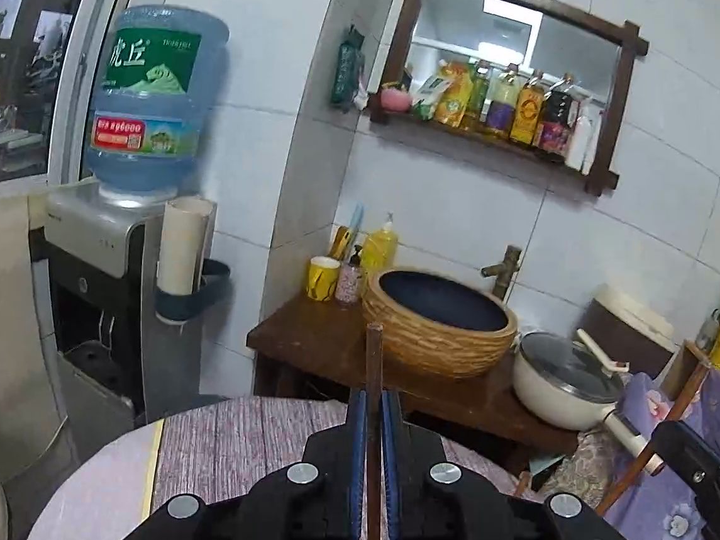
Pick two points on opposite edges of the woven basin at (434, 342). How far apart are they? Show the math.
Actual span ≈ 34.2 cm
Edge pixels: (364, 296), (505, 352)
Apparent span = sqrt((505 - 364)^2 + (352 - 296)^2) = 152 px
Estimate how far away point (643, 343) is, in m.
0.833
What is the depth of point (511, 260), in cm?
102.1
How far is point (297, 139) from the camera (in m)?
0.767
